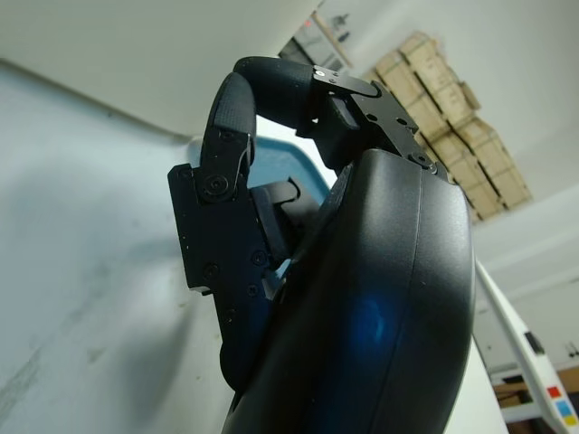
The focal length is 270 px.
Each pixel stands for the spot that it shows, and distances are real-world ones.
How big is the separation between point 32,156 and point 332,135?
0.12 meters

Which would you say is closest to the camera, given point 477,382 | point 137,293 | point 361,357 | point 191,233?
point 361,357

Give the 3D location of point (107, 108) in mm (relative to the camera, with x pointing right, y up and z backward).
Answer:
(-97, 58, -150)

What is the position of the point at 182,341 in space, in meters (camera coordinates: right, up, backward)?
(-0.043, -0.056, -0.119)

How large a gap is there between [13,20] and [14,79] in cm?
2.9

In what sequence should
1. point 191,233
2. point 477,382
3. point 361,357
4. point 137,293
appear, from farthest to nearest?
point 477,382
point 137,293
point 191,233
point 361,357

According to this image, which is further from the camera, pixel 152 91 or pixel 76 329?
pixel 152 91

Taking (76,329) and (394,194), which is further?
(76,329)

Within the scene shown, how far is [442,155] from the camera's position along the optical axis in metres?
2.37

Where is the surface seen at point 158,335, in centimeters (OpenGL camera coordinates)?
(-5.1, -5.1, -11.3)

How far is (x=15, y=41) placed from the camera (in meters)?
0.11

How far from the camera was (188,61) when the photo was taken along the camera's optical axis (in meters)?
0.14

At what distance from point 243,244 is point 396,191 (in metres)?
0.04

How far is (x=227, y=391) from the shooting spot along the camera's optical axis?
12.3 centimetres

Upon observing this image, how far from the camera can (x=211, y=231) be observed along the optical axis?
0.07m

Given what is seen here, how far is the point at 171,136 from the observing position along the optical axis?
178 mm

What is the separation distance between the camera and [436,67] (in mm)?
2166

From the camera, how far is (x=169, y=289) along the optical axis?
126 mm

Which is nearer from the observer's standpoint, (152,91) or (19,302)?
(19,302)

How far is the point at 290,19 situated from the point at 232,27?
0.101 ft

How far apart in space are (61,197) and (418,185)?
13.2 cm

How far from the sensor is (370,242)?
0.06m

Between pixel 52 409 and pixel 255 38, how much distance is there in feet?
0.56
